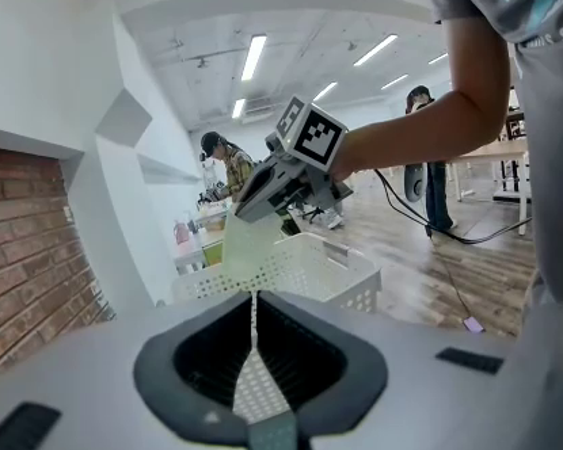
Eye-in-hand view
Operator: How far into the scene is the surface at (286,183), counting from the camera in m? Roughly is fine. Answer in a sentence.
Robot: The camera is 0.3 metres from the surface at (286,183).
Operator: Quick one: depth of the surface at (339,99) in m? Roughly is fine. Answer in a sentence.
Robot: It's roughly 4.8 metres from the lens.
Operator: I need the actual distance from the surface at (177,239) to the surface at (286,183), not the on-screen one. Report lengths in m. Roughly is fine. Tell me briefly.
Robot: Straight line: 1.6 metres.
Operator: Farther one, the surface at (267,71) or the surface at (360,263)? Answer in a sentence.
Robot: The surface at (267,71) is more distant.
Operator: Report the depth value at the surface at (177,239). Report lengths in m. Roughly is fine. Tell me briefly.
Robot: Estimated at 1.6 metres.
